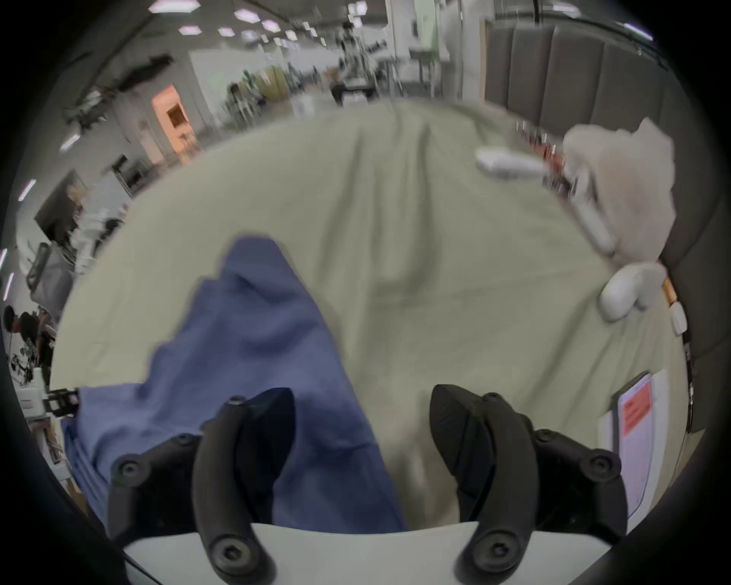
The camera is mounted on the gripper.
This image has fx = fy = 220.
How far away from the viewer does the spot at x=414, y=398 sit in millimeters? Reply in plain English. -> From the look of it, the spot at x=414, y=398 is 104 millimeters from the camera.
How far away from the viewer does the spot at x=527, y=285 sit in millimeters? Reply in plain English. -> From the look of it, the spot at x=527, y=285 is 131 millimeters from the camera.
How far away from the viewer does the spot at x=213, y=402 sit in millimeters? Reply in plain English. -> From the look of it, the spot at x=213, y=402 is 150 millimeters from the camera.
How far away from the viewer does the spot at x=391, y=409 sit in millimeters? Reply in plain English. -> From the look of it, the spot at x=391, y=409 is 102 millimeters from the camera.
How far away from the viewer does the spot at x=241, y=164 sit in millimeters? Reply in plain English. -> From the look of it, the spot at x=241, y=164 is 321 millimeters from the camera.
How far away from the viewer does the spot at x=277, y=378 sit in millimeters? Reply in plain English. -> From the look of it, the spot at x=277, y=378 is 157 millimeters from the camera.
